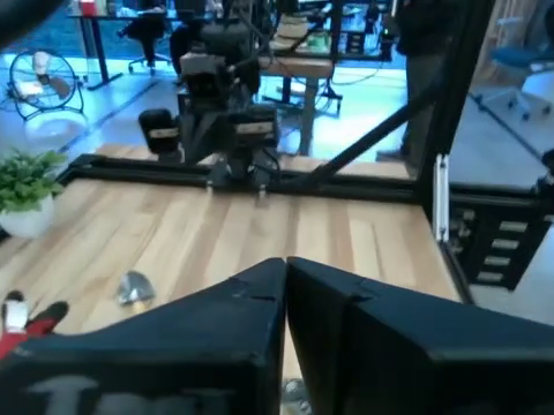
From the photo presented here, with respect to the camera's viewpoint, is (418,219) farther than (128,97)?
No

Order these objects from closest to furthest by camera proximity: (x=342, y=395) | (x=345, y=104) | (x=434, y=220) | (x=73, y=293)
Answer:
(x=342, y=395) < (x=73, y=293) < (x=434, y=220) < (x=345, y=104)

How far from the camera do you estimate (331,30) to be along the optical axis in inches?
74.45

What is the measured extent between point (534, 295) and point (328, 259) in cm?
164.7

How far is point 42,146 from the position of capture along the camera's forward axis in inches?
113.28

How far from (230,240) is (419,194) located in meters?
0.377

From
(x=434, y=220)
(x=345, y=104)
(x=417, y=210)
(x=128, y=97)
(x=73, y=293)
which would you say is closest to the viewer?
(x=73, y=293)

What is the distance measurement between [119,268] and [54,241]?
0.477ft

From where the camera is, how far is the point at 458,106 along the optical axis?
644 millimetres

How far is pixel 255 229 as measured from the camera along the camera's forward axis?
662 mm

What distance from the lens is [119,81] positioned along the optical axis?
177.73 inches

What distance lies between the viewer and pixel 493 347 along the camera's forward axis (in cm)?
4.9

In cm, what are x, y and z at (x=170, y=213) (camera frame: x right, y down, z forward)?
(-20.2, 1.2, 69.3)

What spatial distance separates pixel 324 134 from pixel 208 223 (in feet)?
7.946

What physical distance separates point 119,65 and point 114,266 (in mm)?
4512

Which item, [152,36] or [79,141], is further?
[152,36]

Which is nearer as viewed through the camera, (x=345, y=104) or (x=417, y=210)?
(x=417, y=210)

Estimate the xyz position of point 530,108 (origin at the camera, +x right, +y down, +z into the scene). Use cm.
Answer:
(240.3, -93.8, 370.2)

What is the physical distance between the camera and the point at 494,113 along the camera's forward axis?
3.796 m

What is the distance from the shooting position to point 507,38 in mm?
4002

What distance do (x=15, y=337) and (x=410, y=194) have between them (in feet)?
2.221

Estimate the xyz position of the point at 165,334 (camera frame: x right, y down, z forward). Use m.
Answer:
(-0.015, 0.017, 0.048)

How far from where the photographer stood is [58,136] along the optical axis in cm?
306.1
